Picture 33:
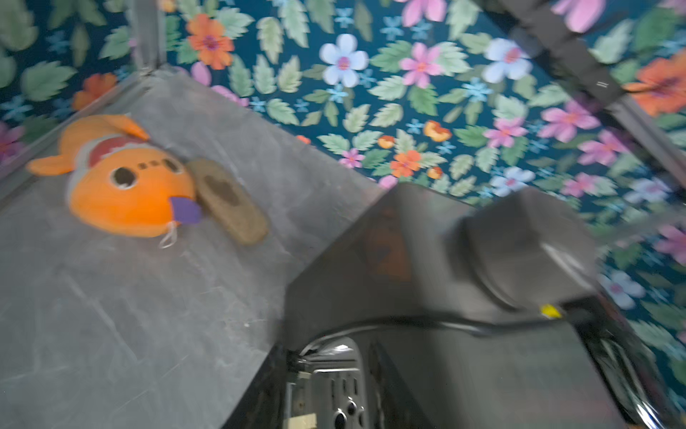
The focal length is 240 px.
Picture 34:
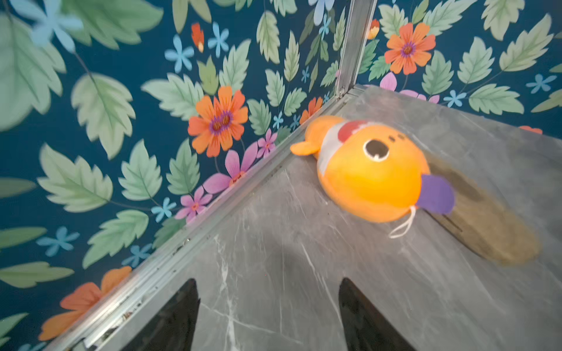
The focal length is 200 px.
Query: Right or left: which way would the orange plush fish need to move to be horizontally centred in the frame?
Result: left
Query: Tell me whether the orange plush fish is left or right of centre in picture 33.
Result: left
